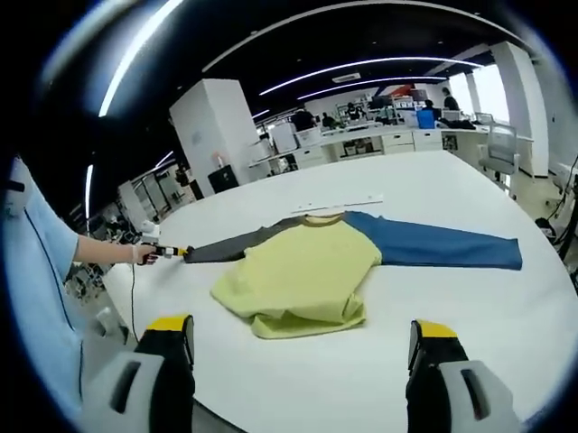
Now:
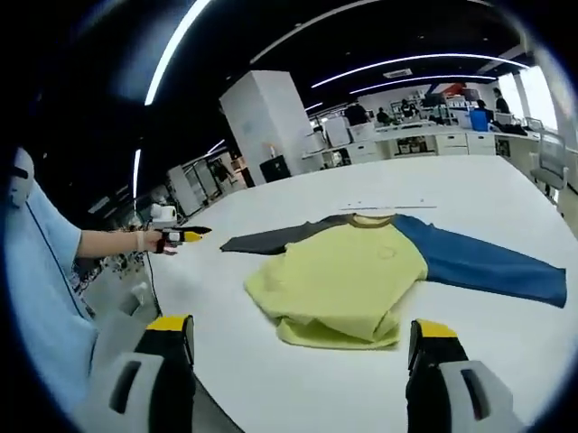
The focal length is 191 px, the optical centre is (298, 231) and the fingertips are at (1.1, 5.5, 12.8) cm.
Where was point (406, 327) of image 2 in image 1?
[370, 306]
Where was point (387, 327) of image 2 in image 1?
[353, 308]
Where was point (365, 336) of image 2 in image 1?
[335, 319]
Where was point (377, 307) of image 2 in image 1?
[342, 292]
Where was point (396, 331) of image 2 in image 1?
[361, 310]
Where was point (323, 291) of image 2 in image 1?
[288, 286]
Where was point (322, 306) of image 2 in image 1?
[291, 298]
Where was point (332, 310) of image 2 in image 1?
[301, 301]
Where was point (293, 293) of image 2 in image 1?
[261, 292]
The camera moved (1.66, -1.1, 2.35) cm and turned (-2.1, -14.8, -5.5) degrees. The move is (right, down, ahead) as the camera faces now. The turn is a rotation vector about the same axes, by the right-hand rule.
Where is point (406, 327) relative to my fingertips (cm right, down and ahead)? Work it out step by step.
Same point in image 1: (370, 306)
Lens distortion: too large to triangulate
Depth ≈ 19.6 cm
Right of the camera ≈ 13.9 cm
Down from the camera ≈ 12.4 cm
Offset = (right, down, depth) - fingertips = (13.9, 12.4, 19.6) - (1.1, 5.5, 12.8) = (12.8, 6.9, 6.8) cm
If I closed now, would that point be between the fingertips? no
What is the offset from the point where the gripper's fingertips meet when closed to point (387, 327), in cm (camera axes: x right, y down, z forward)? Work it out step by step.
Same point in image 1: (353, 308)
Lens distortion: too large to triangulate
Depth ≈ 19.3 cm
Right of the camera ≈ 10.8 cm
Down from the camera ≈ 11.7 cm
Offset = (right, down, depth) - fingertips = (10.8, 11.7, 19.3) - (1.1, 5.5, 12.8) = (9.7, 6.2, 6.5) cm
If I closed now, would that point be between the fingertips? no
